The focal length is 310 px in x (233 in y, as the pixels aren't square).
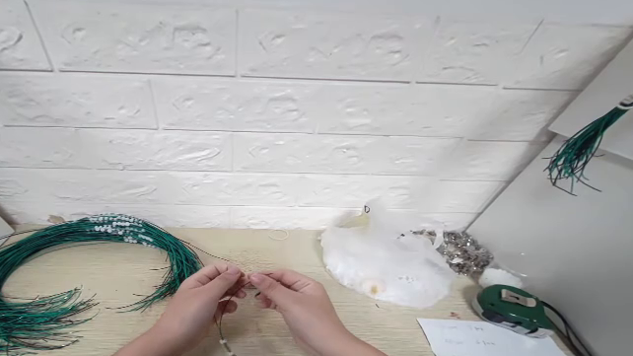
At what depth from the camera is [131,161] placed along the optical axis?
410mm

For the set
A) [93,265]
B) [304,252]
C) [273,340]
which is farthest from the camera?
[304,252]

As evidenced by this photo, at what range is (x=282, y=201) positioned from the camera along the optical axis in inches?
19.85

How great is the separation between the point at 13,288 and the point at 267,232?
37.6cm

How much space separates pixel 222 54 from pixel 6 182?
0.379m

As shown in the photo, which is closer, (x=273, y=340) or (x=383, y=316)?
(x=273, y=340)

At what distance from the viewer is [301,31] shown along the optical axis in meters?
0.378

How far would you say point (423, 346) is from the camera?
337 mm

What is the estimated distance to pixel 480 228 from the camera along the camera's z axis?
1.916 feet

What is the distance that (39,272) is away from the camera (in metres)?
0.322

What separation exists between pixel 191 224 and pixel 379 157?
12.39 inches

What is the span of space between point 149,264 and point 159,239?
5.0 cm

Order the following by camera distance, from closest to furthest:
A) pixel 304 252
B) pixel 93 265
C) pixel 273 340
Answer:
pixel 273 340 → pixel 93 265 → pixel 304 252

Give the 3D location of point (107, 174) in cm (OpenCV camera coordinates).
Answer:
(-29.4, -1.5, 41.5)

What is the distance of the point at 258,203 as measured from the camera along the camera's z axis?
19.56 inches

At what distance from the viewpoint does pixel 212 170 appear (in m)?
0.445

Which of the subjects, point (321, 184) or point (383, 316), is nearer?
point (383, 316)

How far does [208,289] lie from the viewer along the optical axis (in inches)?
9.79

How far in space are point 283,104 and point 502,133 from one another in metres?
0.289

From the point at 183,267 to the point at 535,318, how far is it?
1.395 ft

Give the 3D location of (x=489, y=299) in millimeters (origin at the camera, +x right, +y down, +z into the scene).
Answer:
(212, 200, 411)

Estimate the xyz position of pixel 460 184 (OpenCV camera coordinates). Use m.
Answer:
(0.210, 0.019, 0.551)

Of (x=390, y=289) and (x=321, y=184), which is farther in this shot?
(x=321, y=184)
